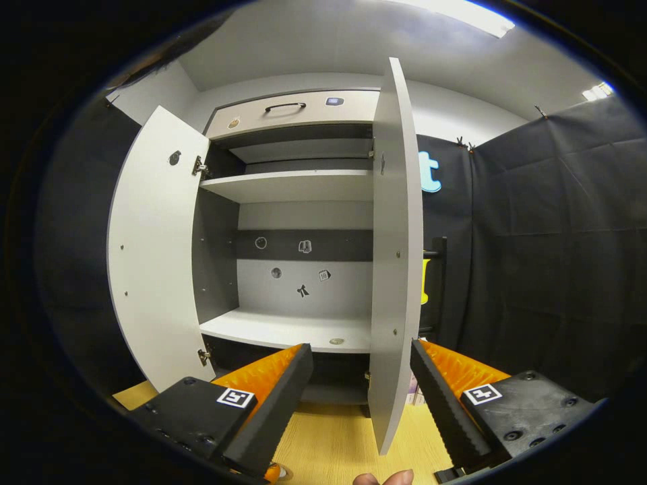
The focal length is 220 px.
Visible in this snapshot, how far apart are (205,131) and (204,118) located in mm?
1210

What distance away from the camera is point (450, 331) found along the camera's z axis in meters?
0.959

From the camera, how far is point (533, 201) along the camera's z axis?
0.597m

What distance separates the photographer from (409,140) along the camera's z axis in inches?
7.42

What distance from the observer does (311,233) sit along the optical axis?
75.0cm

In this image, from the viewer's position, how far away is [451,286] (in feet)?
3.187

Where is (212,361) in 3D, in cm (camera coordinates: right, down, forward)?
(-35.4, 39.6, 49.8)

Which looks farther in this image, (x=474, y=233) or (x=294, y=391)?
(x=474, y=233)

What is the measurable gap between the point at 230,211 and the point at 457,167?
1.194 metres

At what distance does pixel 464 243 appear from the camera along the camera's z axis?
0.974m

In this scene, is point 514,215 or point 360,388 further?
point 514,215

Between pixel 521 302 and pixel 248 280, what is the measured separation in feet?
3.806

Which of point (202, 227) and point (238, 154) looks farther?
point (238, 154)

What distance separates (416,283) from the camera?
7.06 inches

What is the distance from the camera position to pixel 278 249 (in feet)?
2.487

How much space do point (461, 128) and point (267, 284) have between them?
1.642 metres

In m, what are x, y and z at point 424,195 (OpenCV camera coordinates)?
(0.519, -0.287, 1.006)

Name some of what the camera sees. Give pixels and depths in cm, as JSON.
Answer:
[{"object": "drawer", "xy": [291, 112], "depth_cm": 47.5}, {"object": "shelves", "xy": [288, 331], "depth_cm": 54.9}]
